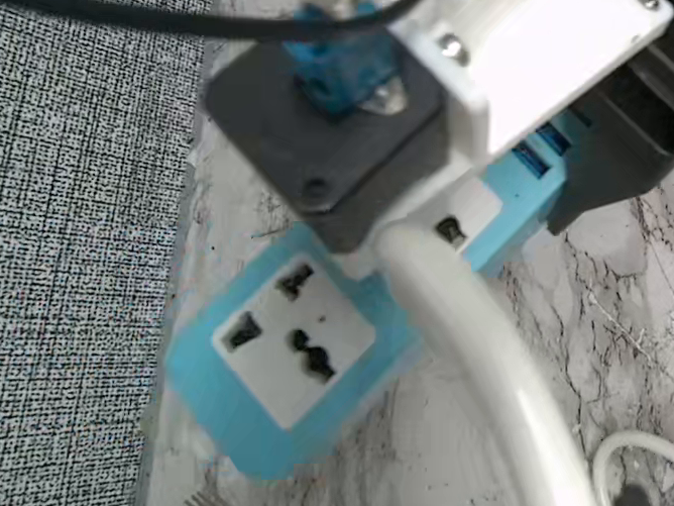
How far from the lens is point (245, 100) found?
11.9 centimetres

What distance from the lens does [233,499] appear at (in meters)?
0.54

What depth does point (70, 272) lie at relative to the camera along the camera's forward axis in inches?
23.81

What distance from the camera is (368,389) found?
0.21 metres

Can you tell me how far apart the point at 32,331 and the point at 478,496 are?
34.5 cm

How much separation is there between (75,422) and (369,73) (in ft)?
1.81

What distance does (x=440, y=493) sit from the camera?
432mm

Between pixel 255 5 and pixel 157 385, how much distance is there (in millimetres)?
294

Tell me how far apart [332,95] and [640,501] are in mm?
71

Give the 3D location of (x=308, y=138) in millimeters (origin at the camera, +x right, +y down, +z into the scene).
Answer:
(-4, -17, 115)

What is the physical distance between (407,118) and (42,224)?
0.53 metres

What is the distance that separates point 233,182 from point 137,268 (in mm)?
104

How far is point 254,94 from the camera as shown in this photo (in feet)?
0.39

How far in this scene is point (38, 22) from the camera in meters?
0.58

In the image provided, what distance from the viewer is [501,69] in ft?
0.41

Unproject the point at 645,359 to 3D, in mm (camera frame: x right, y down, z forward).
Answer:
(165, 58, 353)

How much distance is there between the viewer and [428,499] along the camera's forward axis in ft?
1.43

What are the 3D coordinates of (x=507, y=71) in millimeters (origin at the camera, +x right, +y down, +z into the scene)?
(31, -32, 124)
